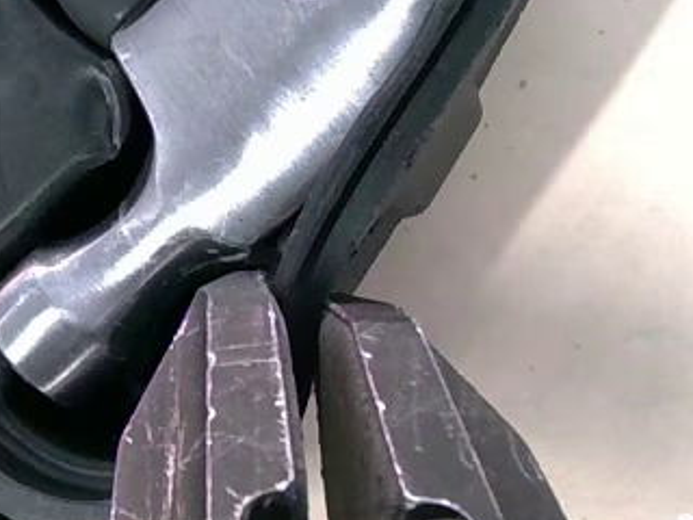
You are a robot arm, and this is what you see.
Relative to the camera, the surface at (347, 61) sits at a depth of 10 cm.
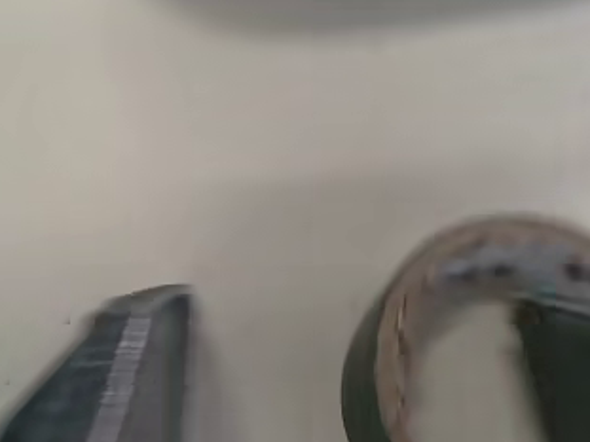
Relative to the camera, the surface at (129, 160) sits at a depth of 11 cm.
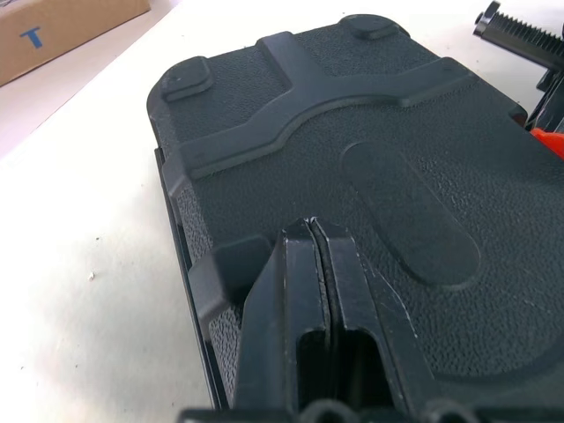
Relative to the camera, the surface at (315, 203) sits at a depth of 11 cm.
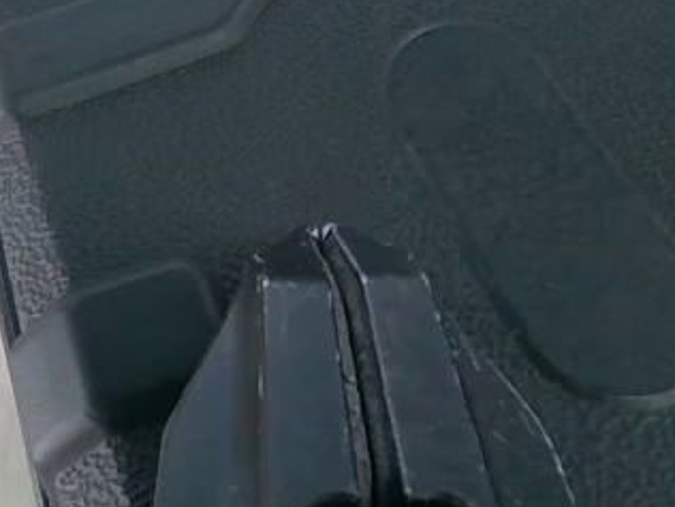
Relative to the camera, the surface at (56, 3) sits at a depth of 13 cm.
